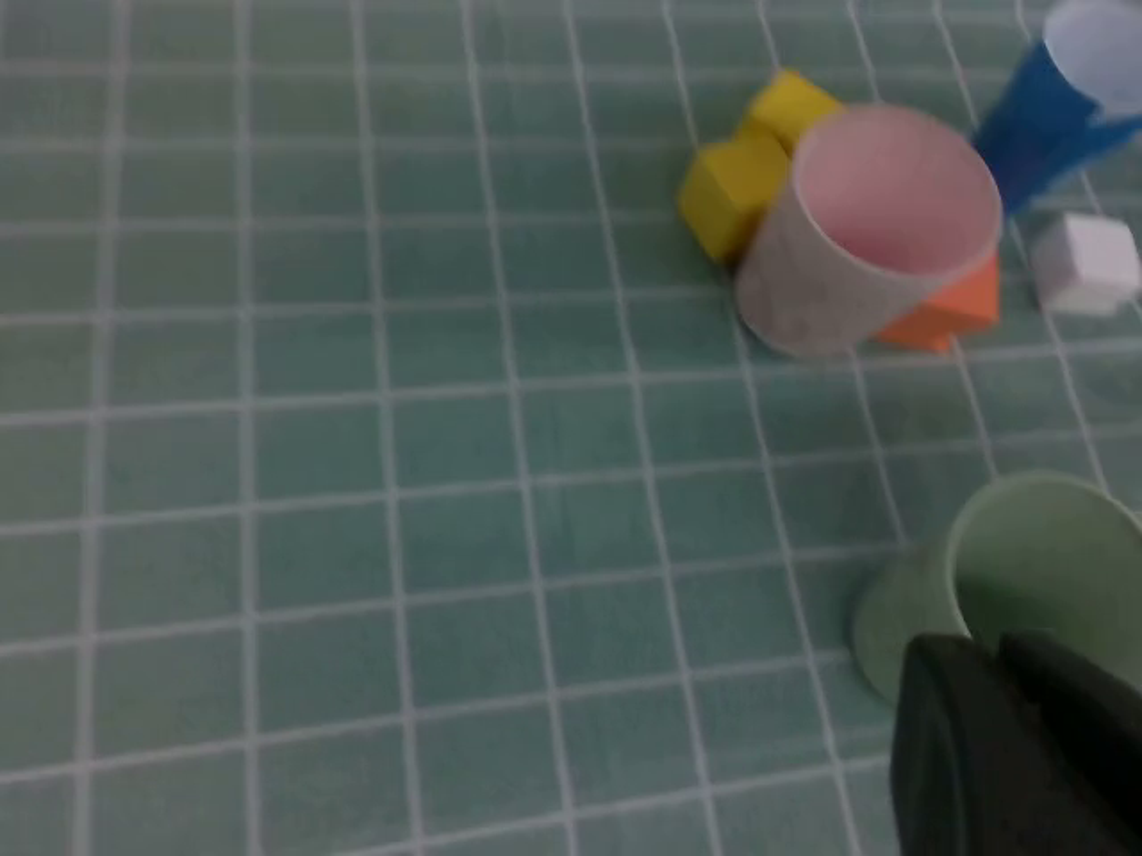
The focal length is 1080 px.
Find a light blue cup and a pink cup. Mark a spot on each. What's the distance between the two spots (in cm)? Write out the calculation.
Light blue cup: at (1067, 107), depth ~ 41.6 cm
Pink cup: at (885, 214), depth ~ 43.5 cm
Gap in the image plane ~ 7.3 cm
Depth gap = 43.5 - 41.6 = 1.9 cm
Distance = sqrt(gap in the image plane**2 + depth gap**2) = sqrt(7.3**2 + 1.9**2) = 7.5 cm
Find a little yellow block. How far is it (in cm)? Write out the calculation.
Pixel: (736, 177)
Edge pixels: (699, 239), (761, 134)
Apparent span = sqrt((761 - 699)**2 + (239 - 134)**2) = 122 px
Actual span ~ 5.3 cm
Distance = focal length * actual span / apparent span = 1080 * 5.3 / 122 = 46.9 cm
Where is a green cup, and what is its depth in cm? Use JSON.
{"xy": [1041, 553], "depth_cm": 37.2}
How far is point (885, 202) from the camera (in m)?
0.432
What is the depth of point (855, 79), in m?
0.579
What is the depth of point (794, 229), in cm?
40.3
